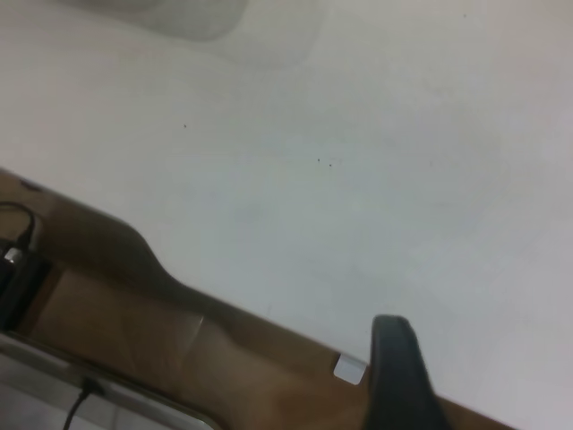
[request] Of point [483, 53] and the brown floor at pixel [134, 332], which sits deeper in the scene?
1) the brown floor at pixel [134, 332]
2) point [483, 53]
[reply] 1)
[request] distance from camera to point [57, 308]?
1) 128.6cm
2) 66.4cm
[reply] 1)
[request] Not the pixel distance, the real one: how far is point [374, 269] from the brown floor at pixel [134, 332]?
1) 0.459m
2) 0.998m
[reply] 2)
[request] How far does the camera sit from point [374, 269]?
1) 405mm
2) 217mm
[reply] 1)
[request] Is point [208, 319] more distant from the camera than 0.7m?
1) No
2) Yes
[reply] 2)
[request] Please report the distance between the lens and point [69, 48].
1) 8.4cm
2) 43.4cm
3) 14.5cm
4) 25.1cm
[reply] 2)
